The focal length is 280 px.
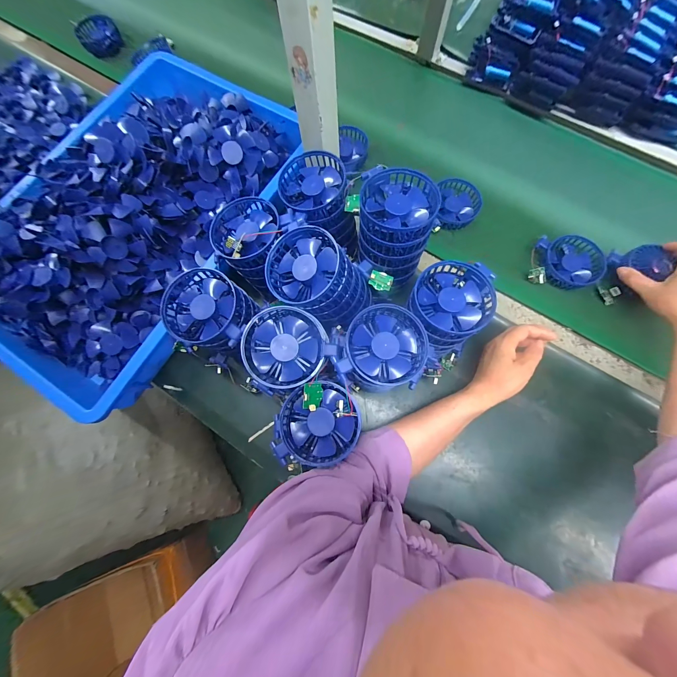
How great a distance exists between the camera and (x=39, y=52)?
2.050ft

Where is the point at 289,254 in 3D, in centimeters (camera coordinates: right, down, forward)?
(-5.8, -10.0, 34.1)

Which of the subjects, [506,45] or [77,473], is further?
[77,473]

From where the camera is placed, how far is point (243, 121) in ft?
1.582

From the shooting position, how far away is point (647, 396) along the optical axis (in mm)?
414

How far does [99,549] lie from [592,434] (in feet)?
3.825

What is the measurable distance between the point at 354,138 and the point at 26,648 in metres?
1.411

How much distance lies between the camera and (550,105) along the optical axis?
55.5cm

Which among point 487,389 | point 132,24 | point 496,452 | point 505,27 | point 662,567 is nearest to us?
point 662,567

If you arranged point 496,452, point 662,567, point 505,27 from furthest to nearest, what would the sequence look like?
point 505,27, point 496,452, point 662,567

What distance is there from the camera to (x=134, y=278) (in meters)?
0.414

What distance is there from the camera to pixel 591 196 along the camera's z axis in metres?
0.598

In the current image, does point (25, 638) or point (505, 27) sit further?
point (25, 638)

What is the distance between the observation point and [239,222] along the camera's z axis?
37.6cm

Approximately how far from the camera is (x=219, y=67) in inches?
25.18

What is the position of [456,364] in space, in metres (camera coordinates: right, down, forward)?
(0.180, 0.039, 0.434)

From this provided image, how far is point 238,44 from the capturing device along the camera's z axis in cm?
64.0

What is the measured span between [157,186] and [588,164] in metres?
0.799

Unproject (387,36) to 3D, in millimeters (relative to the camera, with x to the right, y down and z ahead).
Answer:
(105, -653, 616)

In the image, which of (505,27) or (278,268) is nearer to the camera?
(278,268)

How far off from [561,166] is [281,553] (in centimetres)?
81.2

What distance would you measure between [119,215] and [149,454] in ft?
2.334

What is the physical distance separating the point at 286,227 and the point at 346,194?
0.099 m
